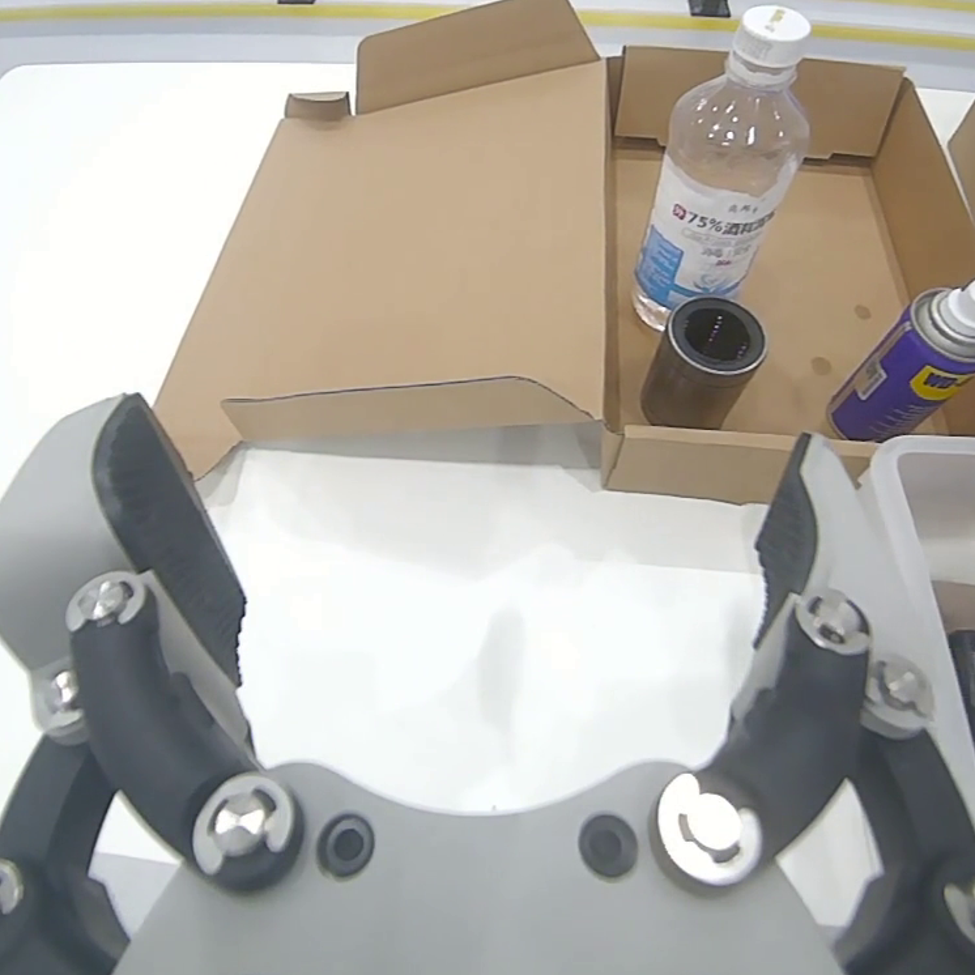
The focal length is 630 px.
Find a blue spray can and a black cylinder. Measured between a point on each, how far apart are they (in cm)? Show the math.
Blue spray can: pixel (912, 363), depth ~ 29.5 cm
Black cylinder: pixel (699, 363), depth ~ 30.5 cm
Gap across the image ~ 10.1 cm
Depth gap = 30.5 - 29.5 = 1.0 cm
Total distance = sqrt(gap across the image**2 + depth gap**2) = sqrt(10.1**2 + 1.0**2) = 10.1 cm
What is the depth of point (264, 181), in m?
0.48
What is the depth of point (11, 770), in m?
0.28
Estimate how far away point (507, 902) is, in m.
0.06
